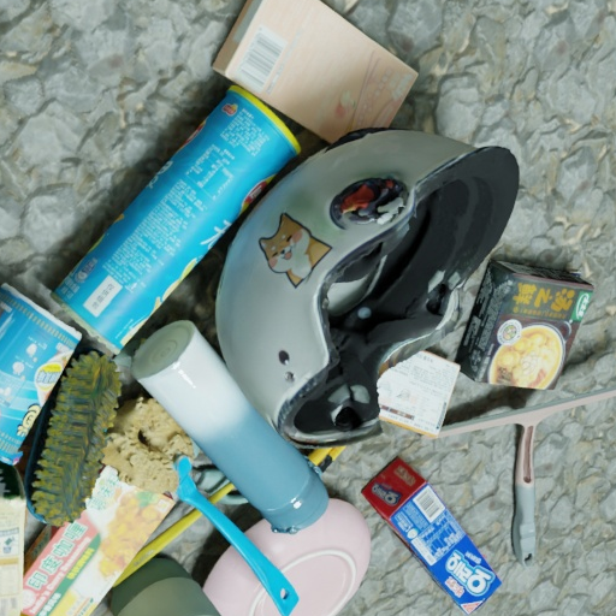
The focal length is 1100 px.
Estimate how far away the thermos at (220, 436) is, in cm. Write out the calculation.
Edge pixels: (151, 336), (309, 525)
Physical size across the view ≈ 20.7 cm
Size in pixels = √((309 - 151)² + (525 - 336)²) = 246 px
Distance from the camera = focal length · physical size / size in pixels = 1100 · 20.7 / 246 = 92.6 cm
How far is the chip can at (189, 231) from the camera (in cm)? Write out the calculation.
Edge pixels: (273, 110), (82, 329)
Physical size across the view ≈ 22.1 cm
Size in pixels = √((273 - 82)² + (329 - 110)²) = 291 px
Distance from the camera = focal length · physical size / size in pixels = 1100 · 22.1 / 291 = 83.5 cm
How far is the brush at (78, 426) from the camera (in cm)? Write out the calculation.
Edge pixels: (95, 349), (47, 524)
Physical size across the view ≈ 14.4 cm
Size in pixels = √((95 - 47)² + (524 - 349)²) = 181 px
Distance from the camera = focal length · physical size / size in pixels = 1100 · 14.4 / 181 = 87.5 cm
